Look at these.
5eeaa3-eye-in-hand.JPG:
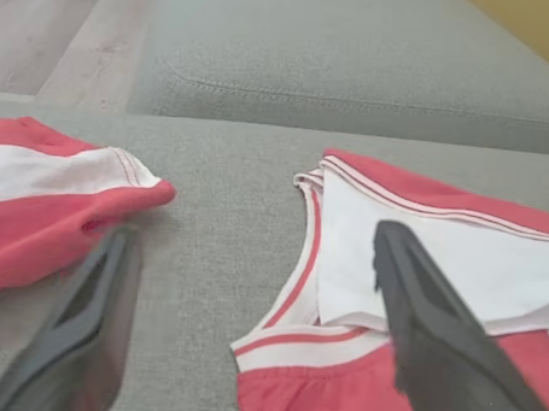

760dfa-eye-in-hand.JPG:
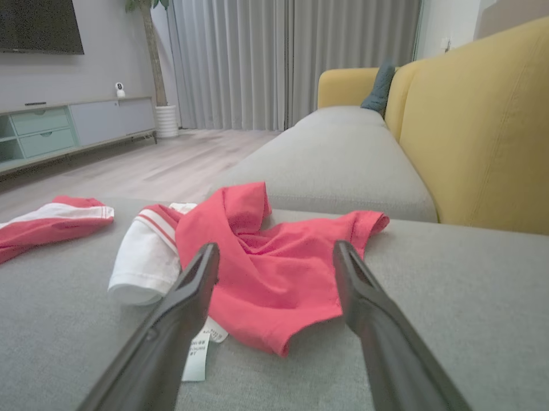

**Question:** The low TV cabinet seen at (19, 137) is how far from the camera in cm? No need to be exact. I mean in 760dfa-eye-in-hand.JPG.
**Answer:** 184

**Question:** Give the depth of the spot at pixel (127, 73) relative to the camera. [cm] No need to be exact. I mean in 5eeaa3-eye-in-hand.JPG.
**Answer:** 141

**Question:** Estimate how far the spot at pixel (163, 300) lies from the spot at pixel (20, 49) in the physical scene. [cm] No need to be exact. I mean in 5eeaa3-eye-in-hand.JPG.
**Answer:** 138

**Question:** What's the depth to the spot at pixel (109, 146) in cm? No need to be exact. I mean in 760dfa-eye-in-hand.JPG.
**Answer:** 307

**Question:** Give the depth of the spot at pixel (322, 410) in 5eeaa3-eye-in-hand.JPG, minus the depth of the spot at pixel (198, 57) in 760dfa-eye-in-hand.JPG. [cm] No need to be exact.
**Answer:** -361

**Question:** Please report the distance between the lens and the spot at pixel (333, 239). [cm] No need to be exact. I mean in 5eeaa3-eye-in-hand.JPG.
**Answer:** 31

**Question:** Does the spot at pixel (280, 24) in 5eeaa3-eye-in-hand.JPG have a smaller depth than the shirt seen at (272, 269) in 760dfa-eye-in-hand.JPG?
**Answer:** no

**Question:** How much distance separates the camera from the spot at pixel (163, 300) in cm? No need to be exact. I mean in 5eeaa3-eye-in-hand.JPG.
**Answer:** 26

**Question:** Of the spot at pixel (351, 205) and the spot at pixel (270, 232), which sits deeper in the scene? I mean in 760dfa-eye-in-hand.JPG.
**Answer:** spot at pixel (351, 205)

